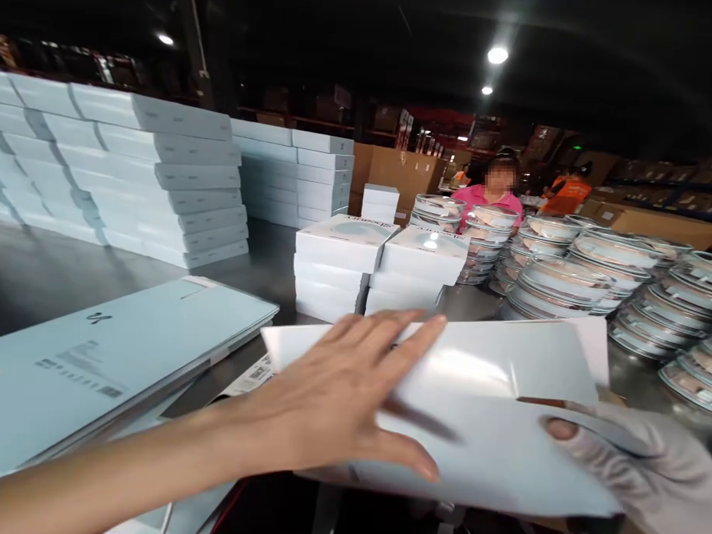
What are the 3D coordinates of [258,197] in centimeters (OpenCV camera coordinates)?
(-39.7, -39.5, 117.5)

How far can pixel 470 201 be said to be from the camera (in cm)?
126.3

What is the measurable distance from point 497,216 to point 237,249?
788 mm

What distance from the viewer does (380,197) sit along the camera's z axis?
3.221ft

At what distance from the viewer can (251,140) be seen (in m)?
0.973

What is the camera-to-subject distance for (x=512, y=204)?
1.219 meters

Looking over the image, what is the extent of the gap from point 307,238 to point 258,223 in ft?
3.055

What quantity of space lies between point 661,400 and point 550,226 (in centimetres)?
59.0

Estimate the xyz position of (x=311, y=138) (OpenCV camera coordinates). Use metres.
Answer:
(-0.137, -0.569, 0.877)

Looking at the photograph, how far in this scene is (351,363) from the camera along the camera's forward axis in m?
0.172

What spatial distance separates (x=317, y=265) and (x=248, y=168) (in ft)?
2.850

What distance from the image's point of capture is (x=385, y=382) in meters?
0.162

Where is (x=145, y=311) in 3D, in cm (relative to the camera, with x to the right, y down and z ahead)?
(-32.0, 9.4, 47.4)

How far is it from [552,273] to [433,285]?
231mm

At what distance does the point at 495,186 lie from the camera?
108.2cm

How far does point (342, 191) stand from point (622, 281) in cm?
97.9

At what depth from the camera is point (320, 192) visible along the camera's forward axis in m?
1.008

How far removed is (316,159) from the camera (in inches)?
36.19
